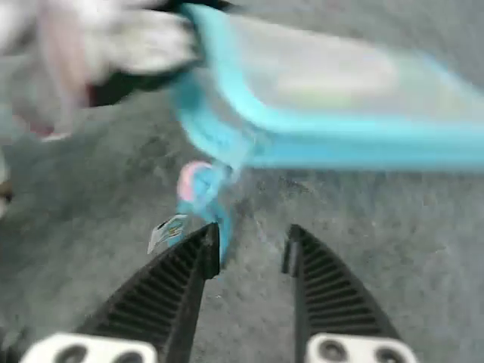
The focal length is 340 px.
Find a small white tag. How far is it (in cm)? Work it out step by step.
Position in the image: (169, 231)
Edge pixels: (148, 244), (185, 221)
Apparent size = √((185 - 148)² + (244 - 221)²) = 44 px
True size ≈ 3.1 cm
Distance = focal length · true size / apparent size = 340 · 3.1 / 44 = 24.0 cm
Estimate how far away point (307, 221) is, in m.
0.264
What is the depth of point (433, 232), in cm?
27.9
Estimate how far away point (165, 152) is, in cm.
25.4
